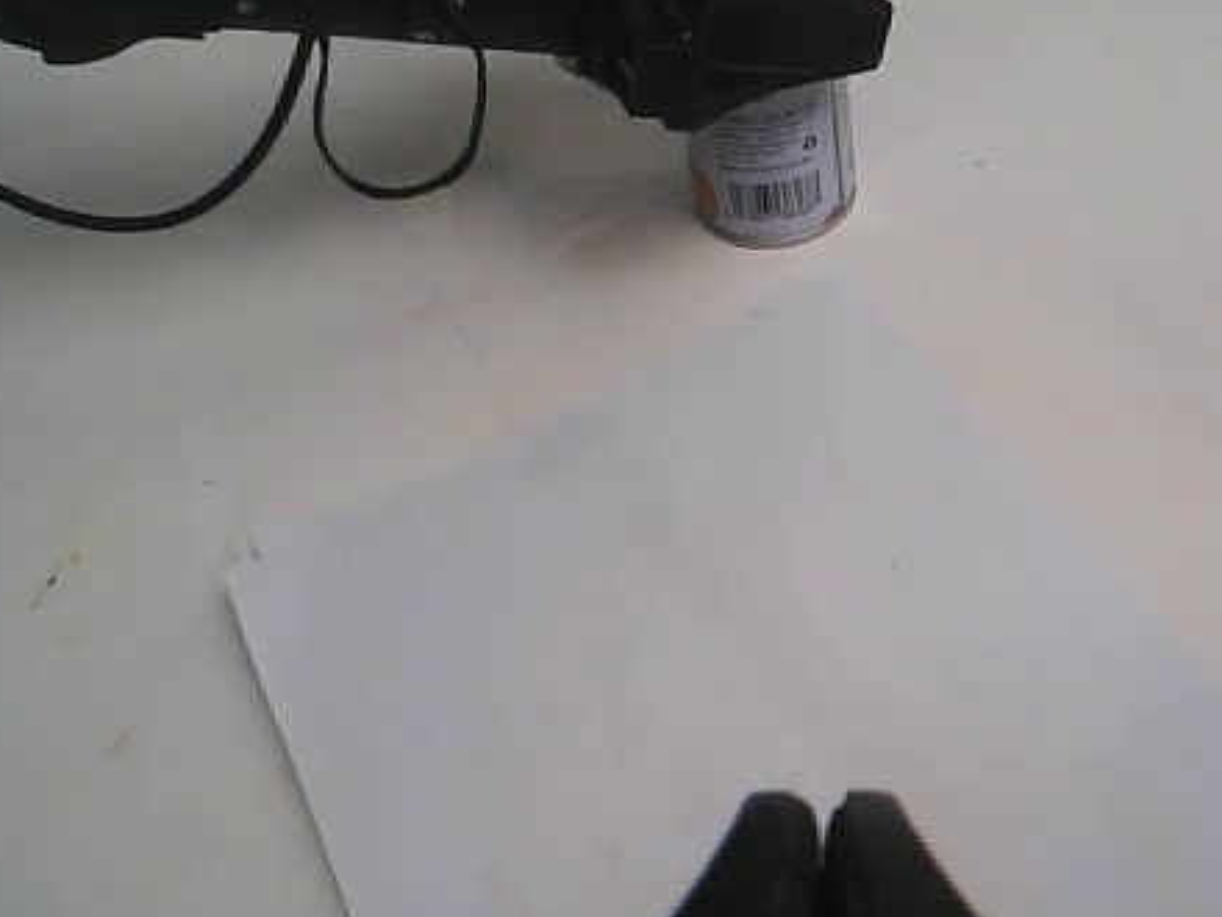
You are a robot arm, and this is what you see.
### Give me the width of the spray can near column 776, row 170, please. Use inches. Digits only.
2.2

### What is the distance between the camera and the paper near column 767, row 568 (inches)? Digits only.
15.6

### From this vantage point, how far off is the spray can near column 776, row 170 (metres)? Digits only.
0.456

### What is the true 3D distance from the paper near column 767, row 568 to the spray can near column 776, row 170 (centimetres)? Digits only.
14.5

